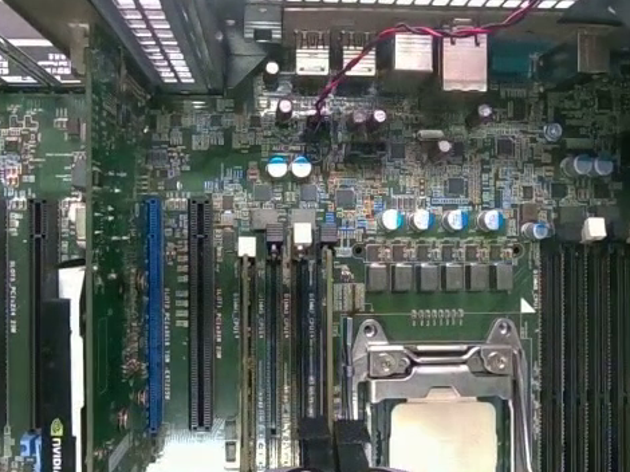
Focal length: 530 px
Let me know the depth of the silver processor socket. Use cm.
21.2
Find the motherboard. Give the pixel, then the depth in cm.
(432, 164), 22.1 cm
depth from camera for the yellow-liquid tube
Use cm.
Not visible.
